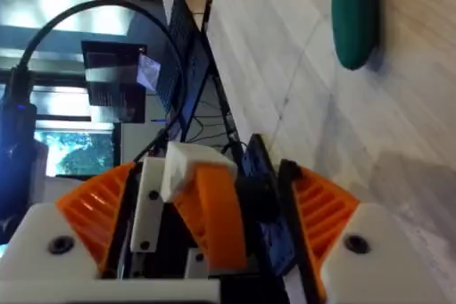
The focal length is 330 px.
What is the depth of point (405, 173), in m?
0.238
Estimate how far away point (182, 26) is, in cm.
94.7
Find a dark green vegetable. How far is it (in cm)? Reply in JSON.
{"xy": [355, 32], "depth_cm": 25.5}
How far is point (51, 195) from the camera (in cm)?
28.9
